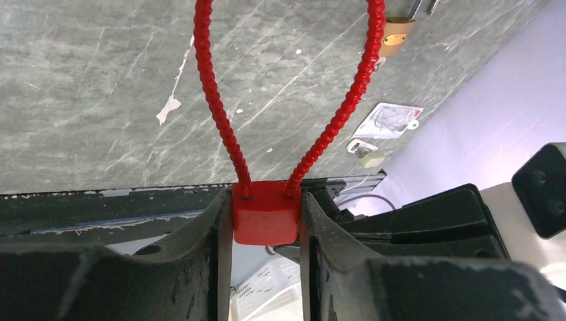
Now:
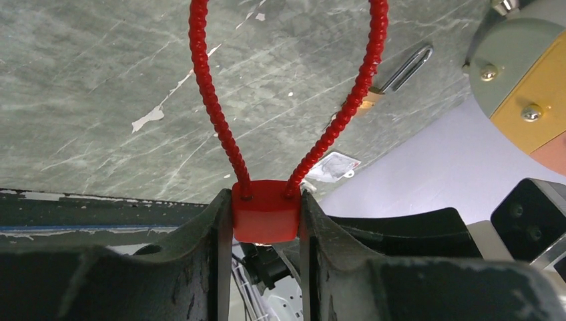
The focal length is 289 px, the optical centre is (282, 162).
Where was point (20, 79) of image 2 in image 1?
[56, 99]
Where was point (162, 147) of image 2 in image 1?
[193, 133]
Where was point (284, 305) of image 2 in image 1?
hidden
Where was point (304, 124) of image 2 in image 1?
[329, 80]
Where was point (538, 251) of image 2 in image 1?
moved
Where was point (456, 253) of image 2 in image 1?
moved
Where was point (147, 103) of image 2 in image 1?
[161, 95]
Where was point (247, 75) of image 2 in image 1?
[241, 44]
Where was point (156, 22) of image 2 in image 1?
[133, 18]
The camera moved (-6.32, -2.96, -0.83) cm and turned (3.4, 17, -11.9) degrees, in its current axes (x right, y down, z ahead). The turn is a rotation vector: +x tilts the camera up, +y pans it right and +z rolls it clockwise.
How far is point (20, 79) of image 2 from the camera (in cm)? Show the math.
In image 1: (56, 99)
Lens distortion: small
Corrected for the turn = (56, 99) rotated by (-3.4, -17, 11.9) degrees = (-97, 27)
Disparity in x = -97 - 20 = -117 px
Pixels from centre = -97 - 282 = -379 px
Depth = (focal length × move right - pixels from centre × move ahead) / disparity = (289 × (-6.32) - (-379) × (-0.83)) / (-117) = (-1826.48 - 314.57) / (-117) = -2141.05 / (-117) = 18.3 cm
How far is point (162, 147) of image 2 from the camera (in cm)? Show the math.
In image 1: (193, 133)
Lens distortion: small
Corrected for the turn = (193, 133) rotated by (-3.4, -17, 11.9) degrees = (96, 117)
Disparity in x = 96 - 162 = -66 px
Pixels from centre = 96 - 282 = -186 px
Depth = (focal length × move right - pixels from centre × move ahead) / disparity = (289 × (-6.32) - (-186) × (-0.83)) / (-66) = (-1826.48 - 154.38) / (-66) = -1980.86 / (-66) = 30.0 cm
